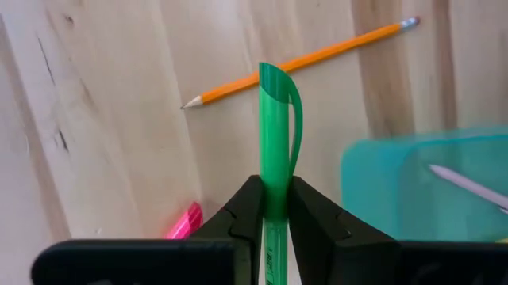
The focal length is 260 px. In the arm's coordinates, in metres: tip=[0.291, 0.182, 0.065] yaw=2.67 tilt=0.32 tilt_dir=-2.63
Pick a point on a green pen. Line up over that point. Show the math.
Green pen: at (275, 134)
Spot straight below the gripper: (251, 162)
Error right in the image ≈ -0.006 m (as if seen from straight overhead; perspective puts the point's pixel right of the landing spot)
Error up in the image ≈ 0.024 m
Image right, in the arm's axes = (cos(yaw), sin(yaw)) = (cos(2.67), sin(2.67)) = (-0.891, 0.454)
Image up, in the arm's axes = (-sin(yaw), cos(yaw)) = (-0.454, -0.891)
Move = error right × image right + error up × image up = -0.006 × (-0.891, 0.454) + 0.024 × (-0.454, -0.891) = (-0.006, -0.024) m
Goal = tip + move = (0.291, 0.182) + (-0.006, -0.024) = (0.285, 0.158) m
Distance to move = √((-0.006)² + (-0.024)²) = 0.025 m
Lined up before moving (within 0.02 m)? 0.025 ≥ 0.02, so no
